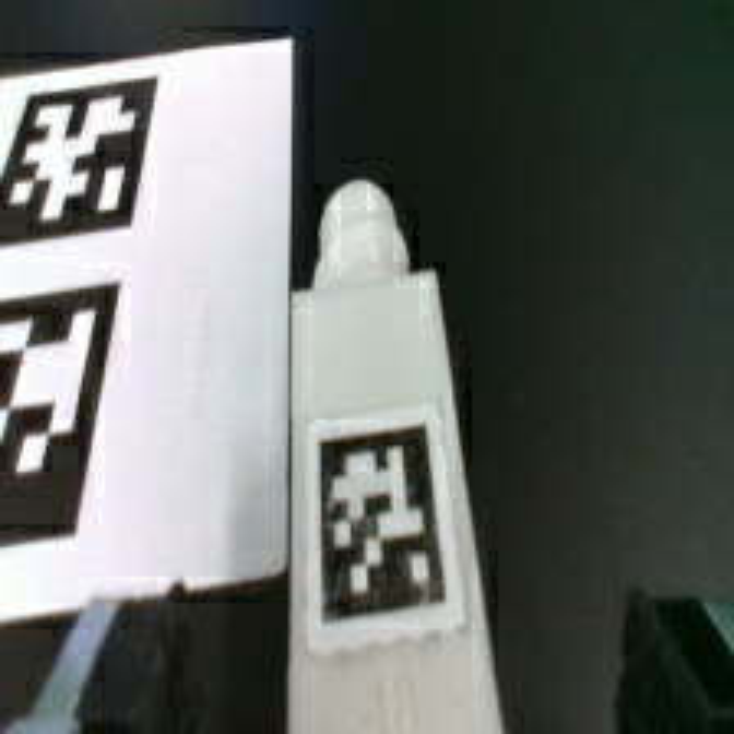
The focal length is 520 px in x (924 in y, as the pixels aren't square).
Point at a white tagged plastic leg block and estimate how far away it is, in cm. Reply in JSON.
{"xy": [388, 624], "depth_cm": 8.2}
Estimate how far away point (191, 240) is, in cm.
16.1
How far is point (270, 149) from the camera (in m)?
0.18
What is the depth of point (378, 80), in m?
0.19
